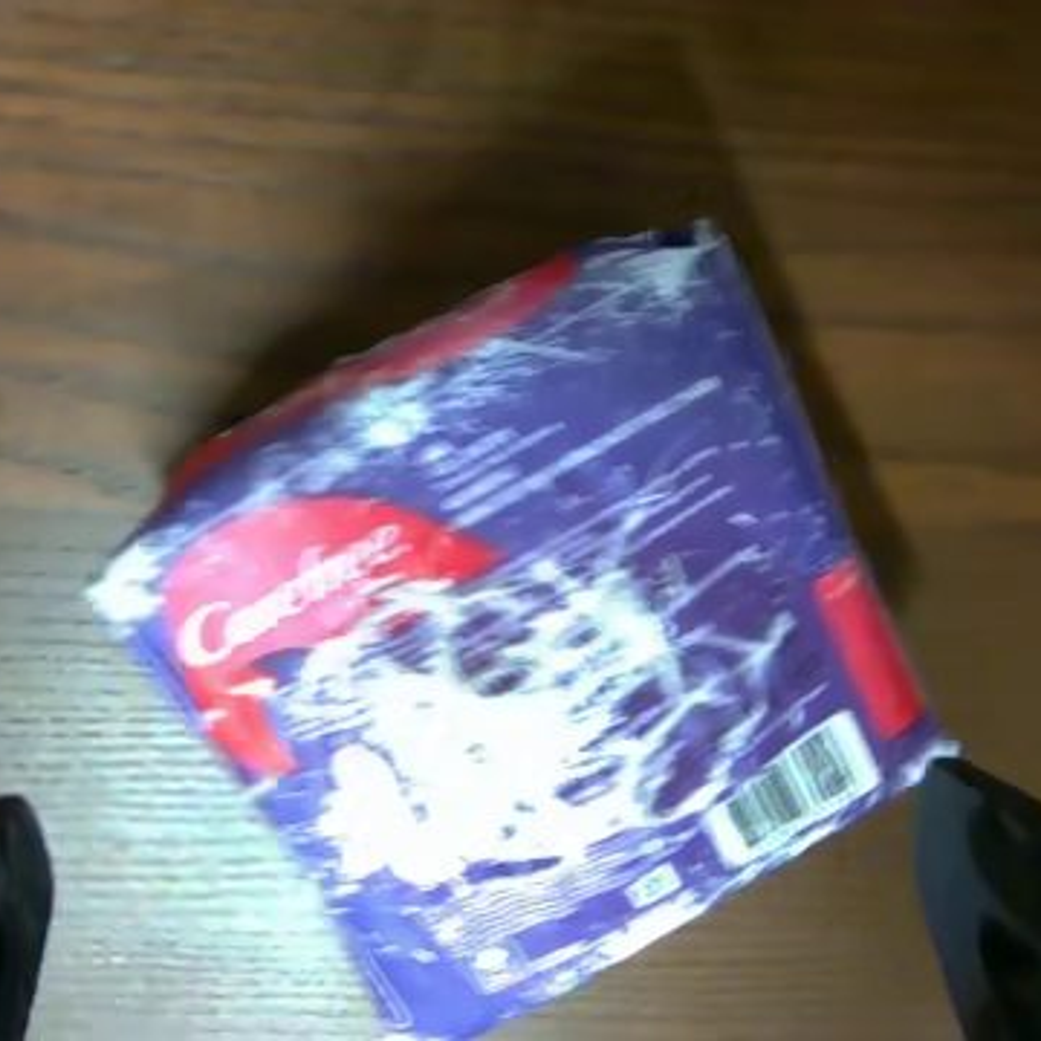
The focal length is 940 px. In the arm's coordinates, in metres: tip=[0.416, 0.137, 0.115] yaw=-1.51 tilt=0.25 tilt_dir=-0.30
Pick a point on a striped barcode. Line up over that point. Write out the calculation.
Striped barcode: at (825, 770)
Spot straight below the gripper: (421, 654)
Offset right in the picture ~ 0.073 m
Offset up in the picture ~ -0.025 m
Picture right, in the arm's axes = (cos(yaw), sin(yaw)) = (cos(-1.51), sin(-1.51)) = (0.061, -0.998)
Picture up, in the arm's axes = (-sin(yaw), cos(yaw)) = (0.998, 0.061)
Move = offset right * picture right + offset up * picture up = 0.073 * (0.061, -0.998) + (-0.025) * (0.998, 0.061) = (-0.020, -0.074) m
New position = tip + move = (0.416, 0.137) + (-0.020, -0.074) = (0.396, 0.063) m
Length of the move = sqrt((-0.020)**2 + (-0.074)**2) = 0.077 m
Lined up already (within 0.02 m)? 0.077 >= 0.02, so no
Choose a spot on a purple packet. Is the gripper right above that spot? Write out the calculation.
Purple packet: at (493, 594)
Spot straight below the gripper: (421, 654)
Offset right in the picture ~ 0.012 m
Offset up in the picture ~ 0.010 m
Picture right, in the arm's axes = (cos(yaw), sin(yaw)) = (cos(-1.51), sin(-1.51)) = (0.061, -0.998)
Picture up, in the arm's axes = (-sin(yaw), cos(yaw)) = (0.998, 0.061)
Move = offset right * picture right + offset up * picture up = 0.012 * (0.061, -0.998) + 0.010 * (0.998, 0.061) = (0.011, -0.011) m
New position = tip + move = (0.416, 0.137) + (0.011, -0.011) = (0.427, 0.126) m
Length of the move = sqrt(0.011**2 + (-0.011)**2) = 0.016 m
Lined up (within 0.02 m)? 0.016 < 0.02, so yes
